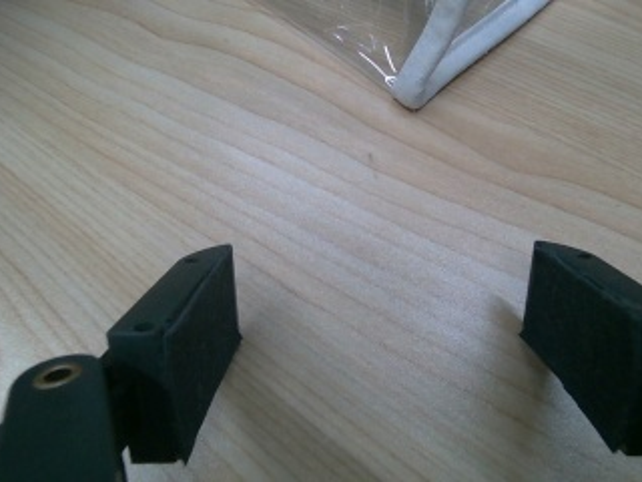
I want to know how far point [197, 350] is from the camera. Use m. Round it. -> 0.07 m
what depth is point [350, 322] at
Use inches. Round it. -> 4 in
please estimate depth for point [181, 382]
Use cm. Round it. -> 7 cm
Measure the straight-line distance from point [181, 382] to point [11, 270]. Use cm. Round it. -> 8 cm
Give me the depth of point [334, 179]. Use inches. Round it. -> 5 in
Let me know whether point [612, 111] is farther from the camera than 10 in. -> no
